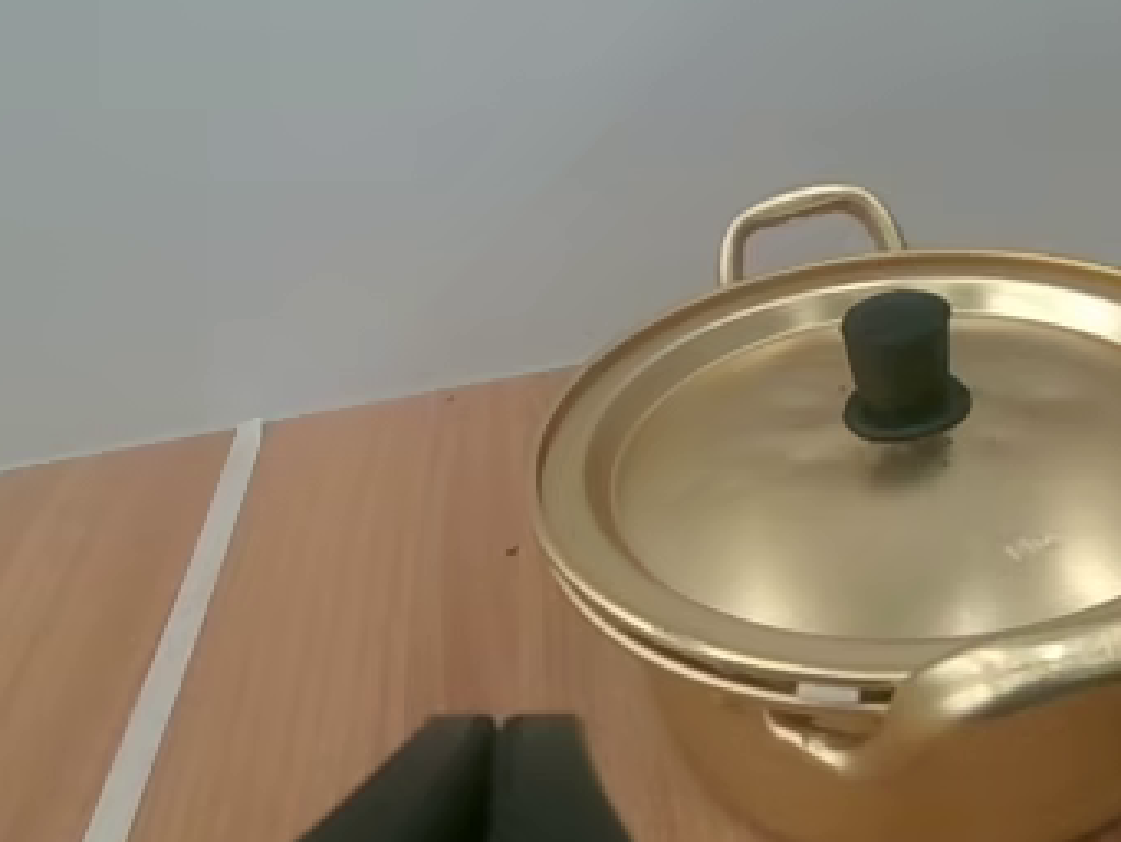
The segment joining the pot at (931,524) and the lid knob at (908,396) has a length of 33 mm.
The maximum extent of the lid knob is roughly 32 mm.
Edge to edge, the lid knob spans 21 mm.
